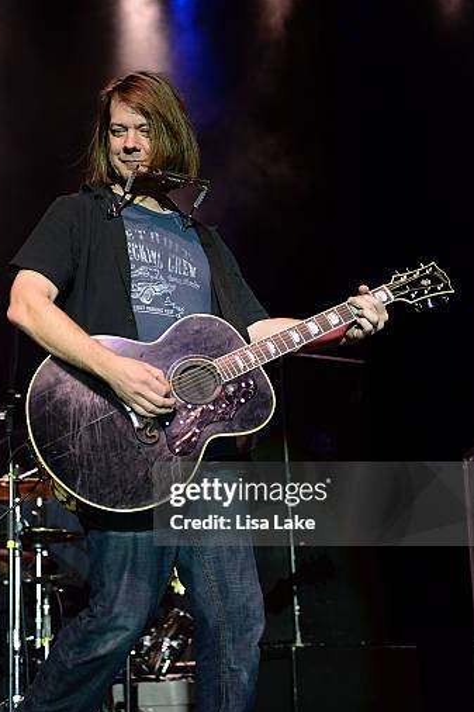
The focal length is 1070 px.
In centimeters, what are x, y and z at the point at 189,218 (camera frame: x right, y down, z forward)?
(-15, -43, 340)

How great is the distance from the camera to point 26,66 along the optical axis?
22.8ft

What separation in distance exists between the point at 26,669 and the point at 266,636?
1117 millimetres

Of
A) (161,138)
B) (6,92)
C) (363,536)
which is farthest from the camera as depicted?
(6,92)

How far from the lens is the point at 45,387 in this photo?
2894 millimetres

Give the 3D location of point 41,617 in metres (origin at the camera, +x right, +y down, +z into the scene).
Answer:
(-1.02, 1.36, 5.55)

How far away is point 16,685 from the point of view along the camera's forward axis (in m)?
4.27

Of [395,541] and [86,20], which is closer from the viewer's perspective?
[395,541]

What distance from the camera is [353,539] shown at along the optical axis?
5.28 metres

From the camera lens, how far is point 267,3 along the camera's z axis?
702cm

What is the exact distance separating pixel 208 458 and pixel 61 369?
0.48m

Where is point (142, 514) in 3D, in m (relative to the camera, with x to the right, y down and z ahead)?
(-0.26, 0.43, 2.90)

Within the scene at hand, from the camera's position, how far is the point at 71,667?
9.21 ft

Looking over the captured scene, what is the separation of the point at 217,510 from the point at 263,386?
0.40 meters

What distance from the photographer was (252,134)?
23.0 ft

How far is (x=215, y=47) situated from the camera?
6995 mm

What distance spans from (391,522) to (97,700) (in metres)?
3.10

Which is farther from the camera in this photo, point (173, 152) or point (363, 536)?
point (363, 536)

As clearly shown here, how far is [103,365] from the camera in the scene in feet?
9.27

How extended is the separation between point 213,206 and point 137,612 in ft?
14.5

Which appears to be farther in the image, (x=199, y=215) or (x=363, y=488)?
(x=199, y=215)

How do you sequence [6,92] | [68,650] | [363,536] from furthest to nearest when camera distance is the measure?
[6,92] → [363,536] → [68,650]

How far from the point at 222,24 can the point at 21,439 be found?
2.98m
